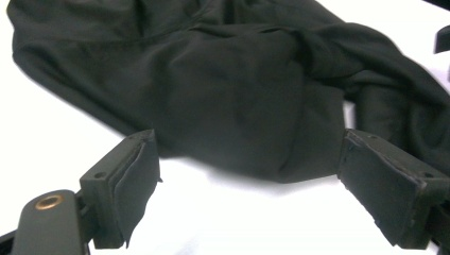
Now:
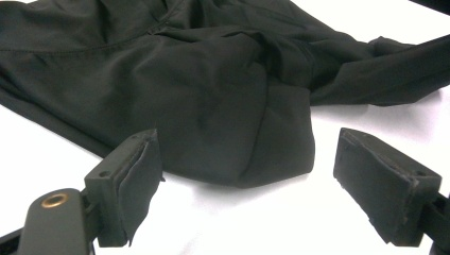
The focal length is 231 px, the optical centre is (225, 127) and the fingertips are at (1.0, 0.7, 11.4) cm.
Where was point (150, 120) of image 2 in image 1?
[188, 112]
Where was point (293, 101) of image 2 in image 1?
[328, 101]
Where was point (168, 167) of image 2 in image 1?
[205, 158]
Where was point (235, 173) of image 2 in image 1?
[273, 168]
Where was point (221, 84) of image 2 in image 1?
[259, 80]
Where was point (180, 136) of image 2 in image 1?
[218, 129]
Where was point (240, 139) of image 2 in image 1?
[279, 135]
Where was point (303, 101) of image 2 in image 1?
[337, 101]
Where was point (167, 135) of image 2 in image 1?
[205, 127]
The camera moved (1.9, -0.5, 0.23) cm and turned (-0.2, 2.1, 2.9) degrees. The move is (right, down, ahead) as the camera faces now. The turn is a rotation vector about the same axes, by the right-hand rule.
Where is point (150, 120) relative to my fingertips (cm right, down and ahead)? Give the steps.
In image 1: (188, 112)
Lens distortion: small
Without the rotation = (188, 112) rotated by (0.2, -2.1, -2.9) degrees = (179, 113)
Parallax in x = 179 − 150 = 29 px
Pixels from centre = 179 − 225 = -46 px
Depth = (focal length × move right − pixels from centre × move ahead) / parallax = (231 × 1.9 − (-46) × 0.23) / 29 = (438.9 − (-10.58)) / 29 = 449.48 / 29 = 15.5 cm
Right of the camera = (x − centre x) × depth / focal length = (150 − 225) × 15.5 / 231 = -5.0 cm
Down from the camera = (y − centre y) × depth / focal length = (120 − 127) × 15.5 / 231 = -0.5 cm
Offset = (right, down, depth) − fingertips = (-5.0, -0.5, 15.5) − (1.0, 0.7, 11.4) = (-6.0, -1.2, 4.1) cm
Would the fingertips close on that exact spot? no
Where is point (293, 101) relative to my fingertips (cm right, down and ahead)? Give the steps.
In image 1: (328, 101)
Lens distortion: small
Without the rotation = (328, 101) rotated by (0.2, -2.1, -2.9) degrees = (317, 96)
Parallax in x = 317 − 293 = 24 px
Pixels from centre = 317 − 225 = 92 px
Depth = (focal length × move right − pixels from centre × move ahead) / parallax = (231 × 1.9 − 92 × 0.23) / 24 = (438.9 − 21.16) / 24 = 417.74 / 24 = 17.4 cm
Right of the camera = (x − centre x) × depth / focal length = (293 − 225) × 17.4 / 231 = 5.1 cm
Down from the camera = (y − centre y) × depth / focal length = (101 − 127) × 17.4 / 231 = -2.0 cm
Offset = (right, down, depth) − fingertips = (5.1, -2.0, 17.4) − (1.0, 0.7, 11.4) = (4.1, -2.7, 6.0) cm
Would the fingertips close on that exact spot? no
